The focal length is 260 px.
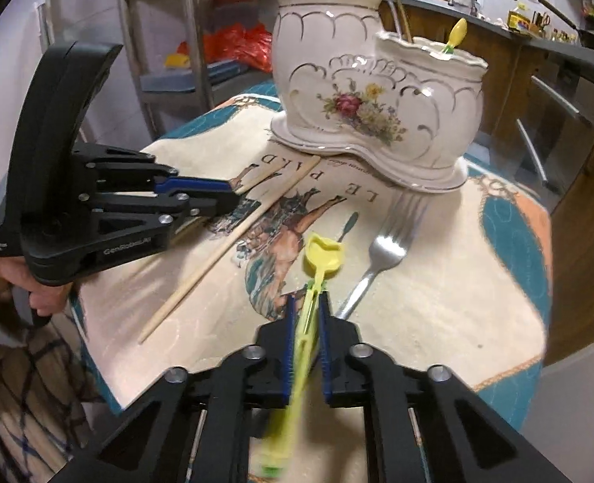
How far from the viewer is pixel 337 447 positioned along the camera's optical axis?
0.089 metres

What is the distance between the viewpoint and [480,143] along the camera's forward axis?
3.945 ft

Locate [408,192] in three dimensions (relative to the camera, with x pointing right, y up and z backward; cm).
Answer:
(9.2, 4.1, -19.4)

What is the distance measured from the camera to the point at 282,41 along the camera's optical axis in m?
0.142

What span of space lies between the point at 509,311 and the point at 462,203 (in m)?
0.102

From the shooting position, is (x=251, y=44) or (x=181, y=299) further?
(x=251, y=44)

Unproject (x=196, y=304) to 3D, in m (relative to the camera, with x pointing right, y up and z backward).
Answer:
(-0.059, -0.037, -0.138)

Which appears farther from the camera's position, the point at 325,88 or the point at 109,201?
the point at 325,88

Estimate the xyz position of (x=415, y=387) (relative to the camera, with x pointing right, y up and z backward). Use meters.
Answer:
(0.036, -0.045, -0.064)

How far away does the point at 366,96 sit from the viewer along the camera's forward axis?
0.148 meters

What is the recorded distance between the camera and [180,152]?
9.45 inches

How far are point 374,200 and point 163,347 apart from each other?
0.576 feet

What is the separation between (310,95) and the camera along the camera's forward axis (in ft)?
0.539

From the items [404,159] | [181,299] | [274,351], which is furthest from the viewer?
[404,159]

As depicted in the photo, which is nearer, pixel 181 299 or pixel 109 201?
pixel 109 201

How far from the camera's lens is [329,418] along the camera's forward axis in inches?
3.89

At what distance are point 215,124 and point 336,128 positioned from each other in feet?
0.543

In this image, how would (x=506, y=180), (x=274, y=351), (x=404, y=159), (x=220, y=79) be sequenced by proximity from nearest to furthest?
(x=274, y=351) < (x=404, y=159) < (x=506, y=180) < (x=220, y=79)

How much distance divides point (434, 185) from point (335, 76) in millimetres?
105

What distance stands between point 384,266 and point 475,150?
4.985 ft

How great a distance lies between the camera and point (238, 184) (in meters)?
0.204

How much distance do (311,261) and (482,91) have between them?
0.167m

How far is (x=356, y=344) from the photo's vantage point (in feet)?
0.256
